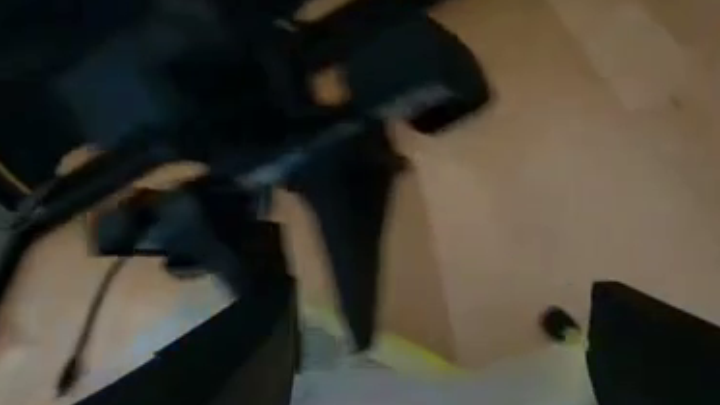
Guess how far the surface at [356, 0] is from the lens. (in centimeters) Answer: 63.3 centimeters
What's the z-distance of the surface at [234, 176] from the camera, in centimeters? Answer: 26.8 centimeters
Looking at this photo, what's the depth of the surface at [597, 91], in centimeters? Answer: 38.0 centimeters
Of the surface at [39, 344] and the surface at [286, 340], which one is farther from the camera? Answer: The surface at [39, 344]
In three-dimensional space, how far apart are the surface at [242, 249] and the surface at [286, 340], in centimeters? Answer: 17.6 centimeters
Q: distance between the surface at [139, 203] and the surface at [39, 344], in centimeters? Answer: 35.4 centimeters
